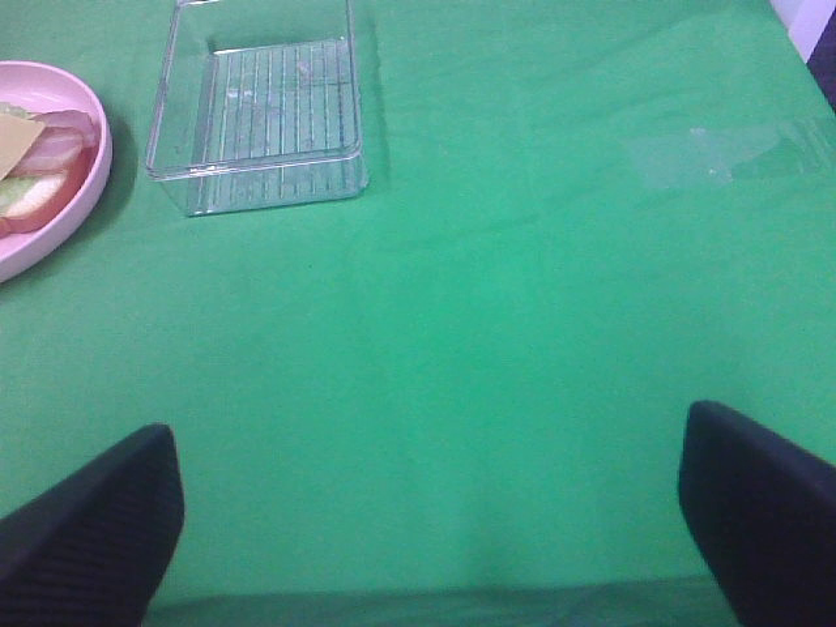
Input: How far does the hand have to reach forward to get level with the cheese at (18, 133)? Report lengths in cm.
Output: 34.4 cm or so.
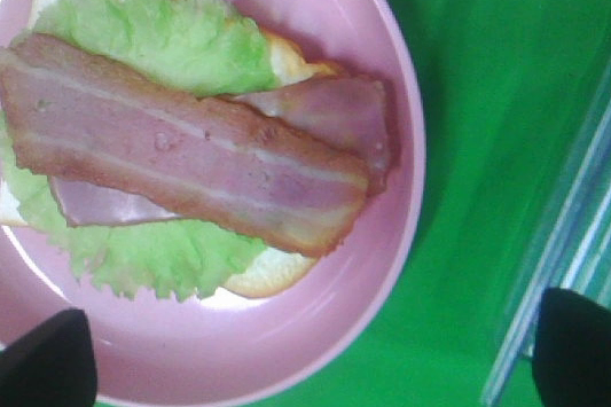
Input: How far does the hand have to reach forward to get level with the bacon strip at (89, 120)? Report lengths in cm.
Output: 9.3 cm or so.
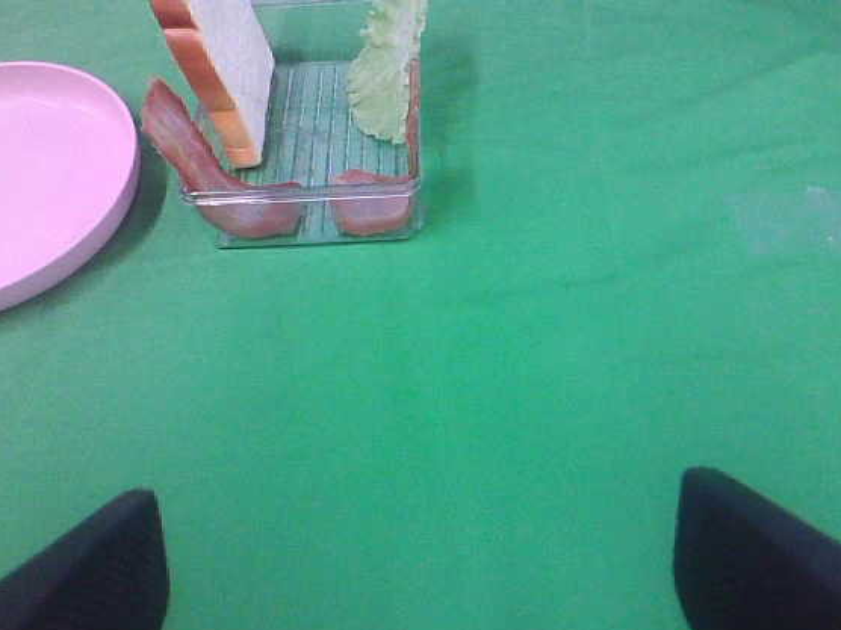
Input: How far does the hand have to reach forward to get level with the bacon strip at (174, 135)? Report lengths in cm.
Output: 30.8 cm or so.
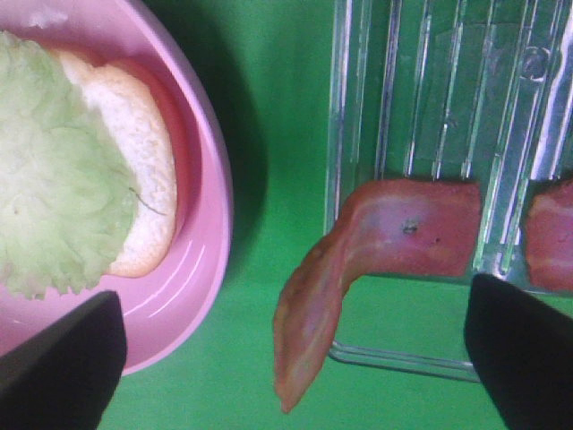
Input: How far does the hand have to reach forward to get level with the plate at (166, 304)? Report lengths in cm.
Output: 8.4 cm or so.
